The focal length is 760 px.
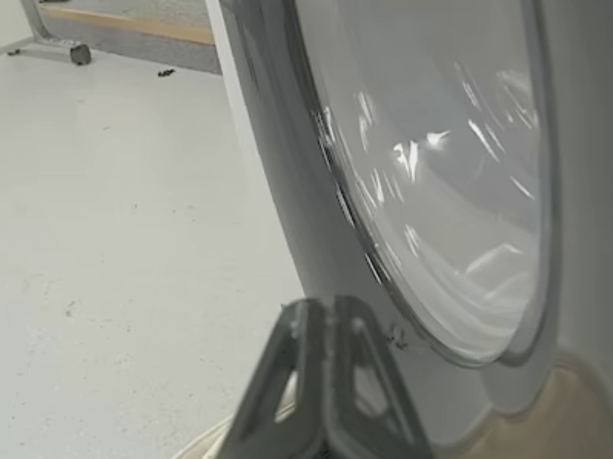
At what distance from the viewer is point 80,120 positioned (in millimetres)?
1718

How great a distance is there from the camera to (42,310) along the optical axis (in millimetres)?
1073

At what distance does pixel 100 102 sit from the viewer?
180.7 centimetres

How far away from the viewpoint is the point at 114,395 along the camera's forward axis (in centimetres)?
90.3

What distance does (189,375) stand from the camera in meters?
0.91

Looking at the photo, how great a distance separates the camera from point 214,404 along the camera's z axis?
863 mm
